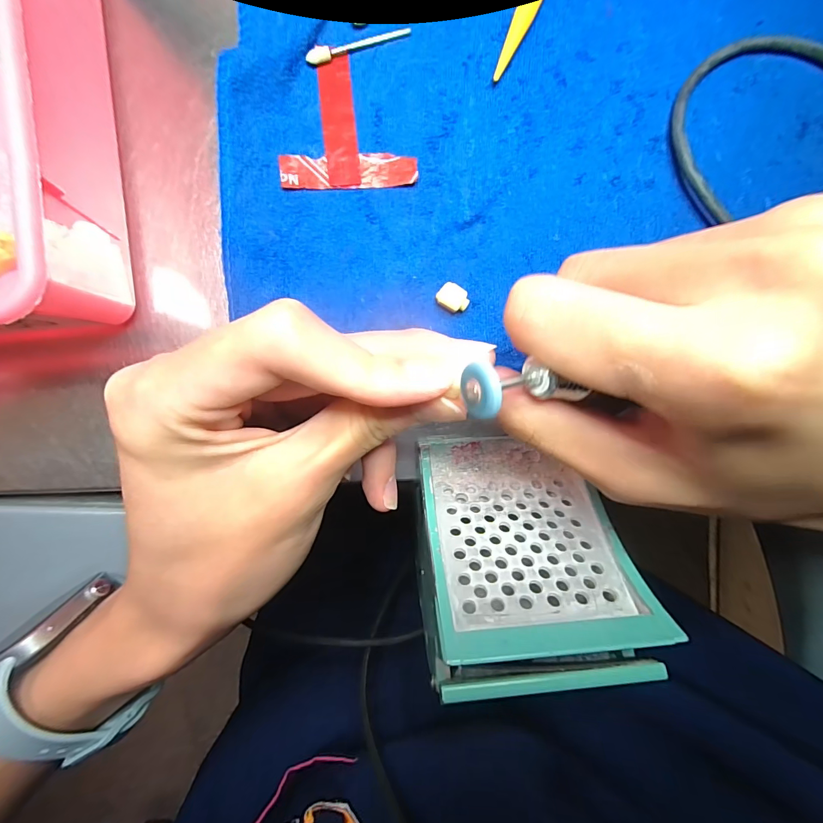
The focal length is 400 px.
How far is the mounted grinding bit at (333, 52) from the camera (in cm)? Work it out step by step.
Endpoints: (304, 59), (411, 32)
Physical size ≈ 4.7 cm
Size in pixels = sqrt((411 - 304)^2 + (59 - 32)^2) = 110 px
Distance = focal length * physical size / size in pixels = 400 * 4.7 / 110 = 17.1 cm
